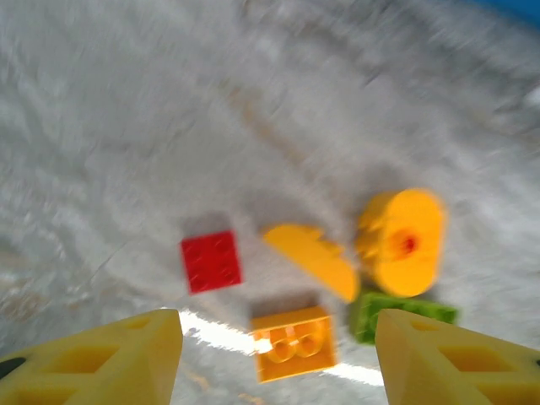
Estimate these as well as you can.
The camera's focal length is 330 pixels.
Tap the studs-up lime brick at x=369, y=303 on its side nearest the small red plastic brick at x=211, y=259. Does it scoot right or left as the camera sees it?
right
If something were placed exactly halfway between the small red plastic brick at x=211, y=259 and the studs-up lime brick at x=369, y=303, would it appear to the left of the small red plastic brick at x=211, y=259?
no
